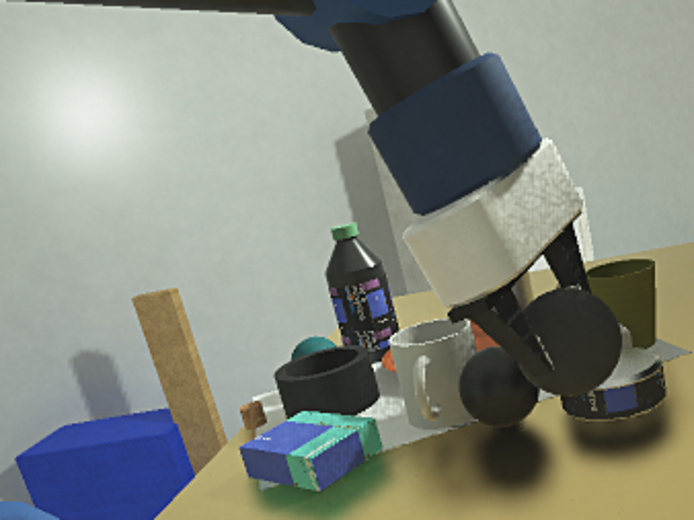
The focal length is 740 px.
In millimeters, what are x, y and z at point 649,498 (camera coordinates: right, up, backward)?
(187, -147, -427)

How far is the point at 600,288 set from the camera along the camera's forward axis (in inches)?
26.58

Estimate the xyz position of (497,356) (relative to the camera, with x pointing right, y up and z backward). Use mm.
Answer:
(120, -76, -573)

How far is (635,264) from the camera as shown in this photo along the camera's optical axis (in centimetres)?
71.0

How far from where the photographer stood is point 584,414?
1.815 ft

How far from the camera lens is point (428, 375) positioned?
24.25 inches

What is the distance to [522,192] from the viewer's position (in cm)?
35.3

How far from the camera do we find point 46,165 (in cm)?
279.1

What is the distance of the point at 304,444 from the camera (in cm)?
59.0

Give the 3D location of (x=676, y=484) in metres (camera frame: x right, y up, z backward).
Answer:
(0.208, -0.140, -0.434)

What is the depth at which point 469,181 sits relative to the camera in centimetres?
34.1

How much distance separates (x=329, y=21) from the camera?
14.01 inches
